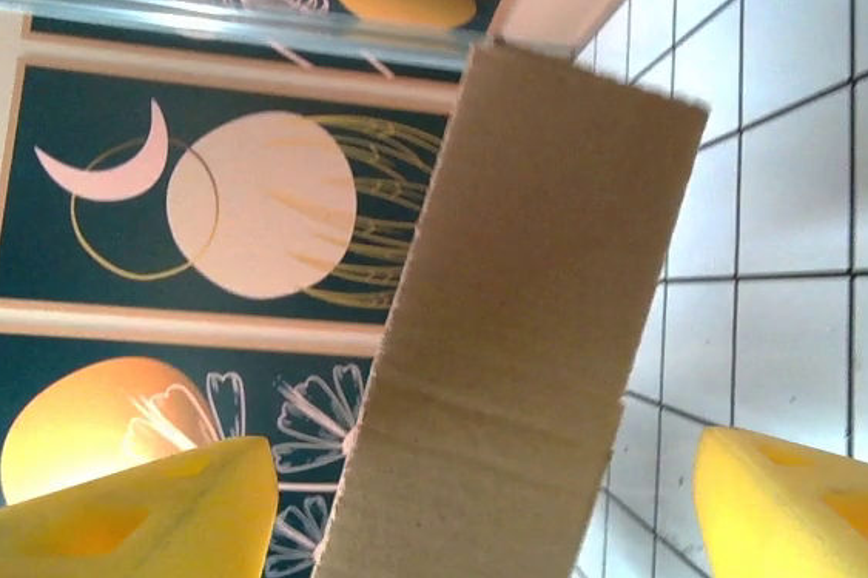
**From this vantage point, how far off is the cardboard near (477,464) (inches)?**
That's 4.0 in.

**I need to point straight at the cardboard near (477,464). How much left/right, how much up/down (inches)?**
I'd say 0.0 in to the left and 0.3 in down.

